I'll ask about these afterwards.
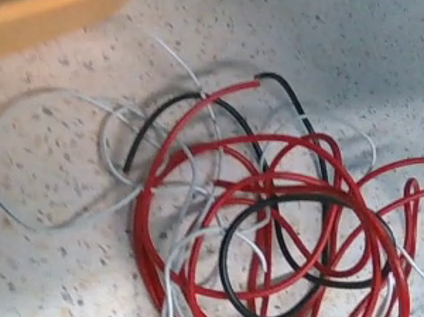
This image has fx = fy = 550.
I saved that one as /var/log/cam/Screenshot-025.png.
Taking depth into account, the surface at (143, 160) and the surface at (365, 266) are 13.7 cm apart.
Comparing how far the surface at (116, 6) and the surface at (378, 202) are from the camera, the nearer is the surface at (116, 6).
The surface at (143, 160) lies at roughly 25.2 cm from the camera.
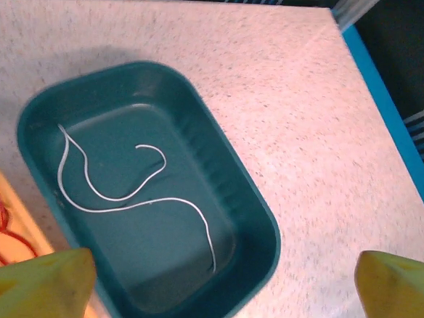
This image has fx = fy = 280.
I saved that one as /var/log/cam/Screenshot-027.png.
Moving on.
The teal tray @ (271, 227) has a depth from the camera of 27.3 cm.
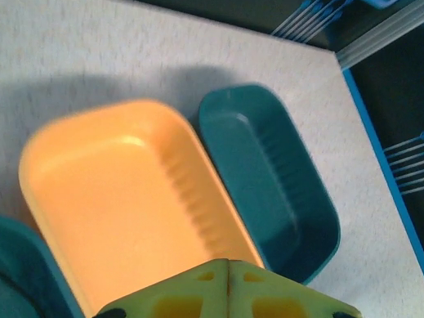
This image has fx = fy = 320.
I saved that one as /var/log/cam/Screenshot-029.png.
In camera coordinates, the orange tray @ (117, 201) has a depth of 32.1 cm.
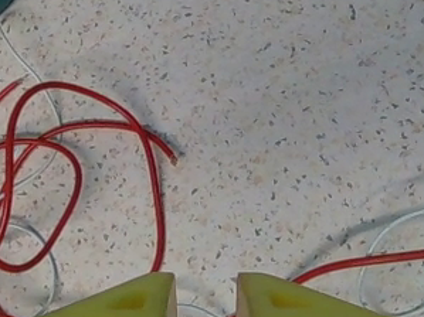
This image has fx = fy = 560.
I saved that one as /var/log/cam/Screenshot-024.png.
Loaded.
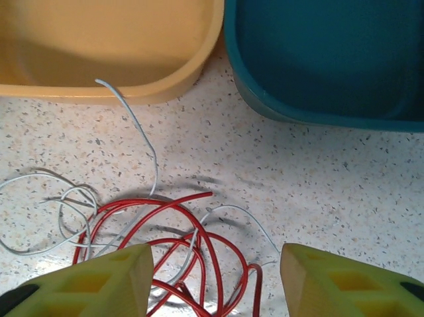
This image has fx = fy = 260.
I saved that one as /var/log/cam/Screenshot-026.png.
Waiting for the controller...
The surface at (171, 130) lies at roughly 19.6 cm from the camera.
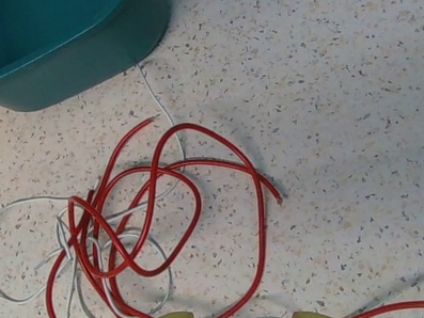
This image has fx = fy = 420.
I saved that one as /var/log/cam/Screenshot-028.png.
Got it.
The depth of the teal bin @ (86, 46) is 24.2 cm.
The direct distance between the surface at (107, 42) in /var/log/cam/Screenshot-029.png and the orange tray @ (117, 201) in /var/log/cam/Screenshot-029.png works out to 19.6 cm.
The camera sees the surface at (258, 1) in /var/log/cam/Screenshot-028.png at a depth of 27.8 cm.
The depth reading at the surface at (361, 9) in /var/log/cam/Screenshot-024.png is 25.2 cm.
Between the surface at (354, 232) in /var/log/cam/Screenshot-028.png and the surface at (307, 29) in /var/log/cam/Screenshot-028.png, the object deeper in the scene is the surface at (307, 29) in /var/log/cam/Screenshot-028.png.
